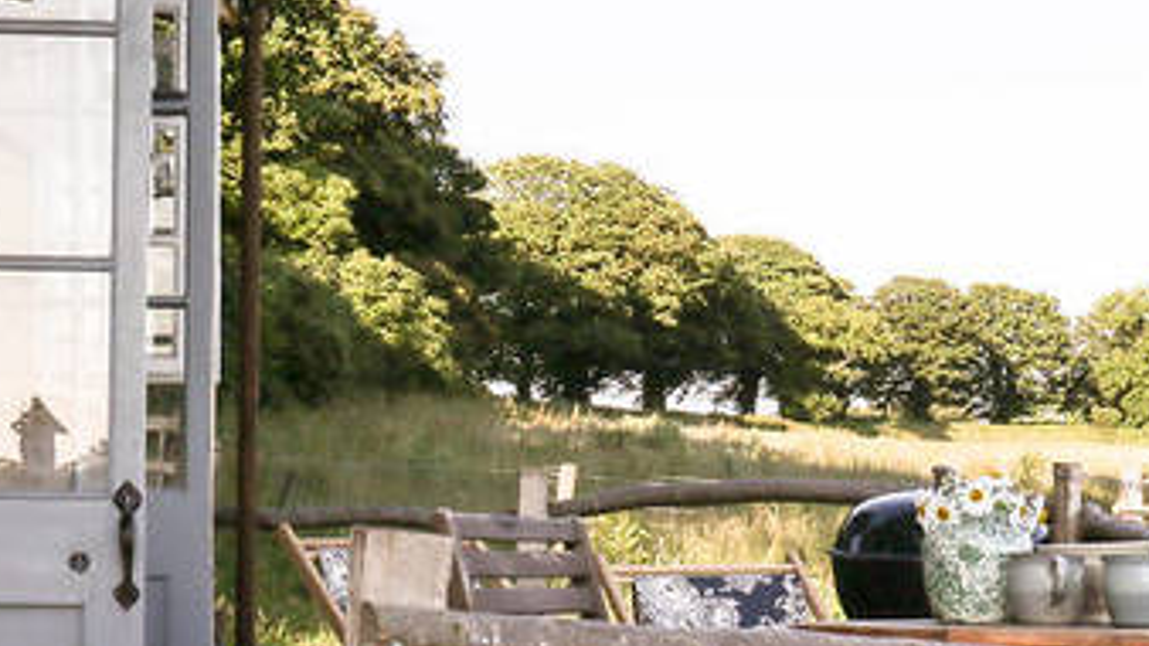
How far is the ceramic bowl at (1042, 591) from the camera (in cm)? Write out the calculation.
Opposite edges: (1003, 589), (1090, 589)
True size ~ 14.9 cm
Size in pixels = 1090 - 1003 = 87 px
Focal length ~ 2420 px
Depth = focal length * true size / size in pixels = 2420 * 14.9 / 87 = 414.5 cm
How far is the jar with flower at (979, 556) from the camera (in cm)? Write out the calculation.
Opposite edges: (983, 472), (982, 624)
True size ~ 26.1 cm
Size in pixels = sqrt((983 - 982)**2 + (624 - 472)**2) = 152 px
Depth = focal length * true size / size in pixels = 2420 * 26.1 / 152 = 415.5 cm
